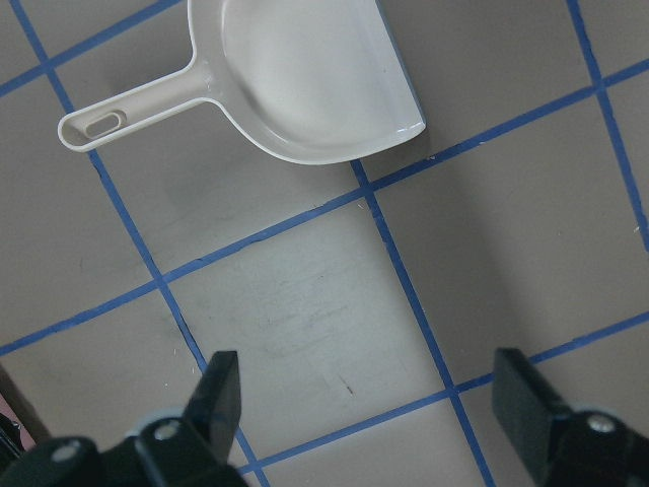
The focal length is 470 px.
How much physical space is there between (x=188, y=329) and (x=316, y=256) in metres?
0.160

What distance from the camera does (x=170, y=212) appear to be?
0.489m

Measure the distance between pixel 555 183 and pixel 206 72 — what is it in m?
0.365

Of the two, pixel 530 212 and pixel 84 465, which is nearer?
pixel 84 465

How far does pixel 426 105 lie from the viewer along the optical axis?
463mm

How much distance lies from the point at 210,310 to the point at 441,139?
0.974ft

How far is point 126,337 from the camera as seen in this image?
0.507m

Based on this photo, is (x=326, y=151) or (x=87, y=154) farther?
(x=87, y=154)

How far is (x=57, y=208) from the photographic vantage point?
496 millimetres

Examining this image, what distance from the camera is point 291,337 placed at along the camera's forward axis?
1.627 feet

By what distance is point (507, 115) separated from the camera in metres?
0.460

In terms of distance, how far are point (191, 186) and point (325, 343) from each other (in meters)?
0.215

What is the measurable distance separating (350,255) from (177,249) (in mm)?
181

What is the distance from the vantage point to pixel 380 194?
475mm

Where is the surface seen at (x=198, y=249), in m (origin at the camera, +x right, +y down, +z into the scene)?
(-0.137, 0.007, 0.492)

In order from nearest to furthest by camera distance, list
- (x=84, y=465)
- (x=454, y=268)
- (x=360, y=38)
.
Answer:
(x=84, y=465) → (x=360, y=38) → (x=454, y=268)

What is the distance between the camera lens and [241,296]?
49.5 centimetres

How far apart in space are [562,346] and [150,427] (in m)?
0.477

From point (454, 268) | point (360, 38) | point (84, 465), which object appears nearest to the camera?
point (84, 465)

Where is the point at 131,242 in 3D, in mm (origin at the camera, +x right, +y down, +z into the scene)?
(-209, 0, 495)

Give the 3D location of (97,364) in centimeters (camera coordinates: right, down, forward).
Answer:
(-25.2, 13.3, 51.2)

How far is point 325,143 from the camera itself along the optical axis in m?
0.456
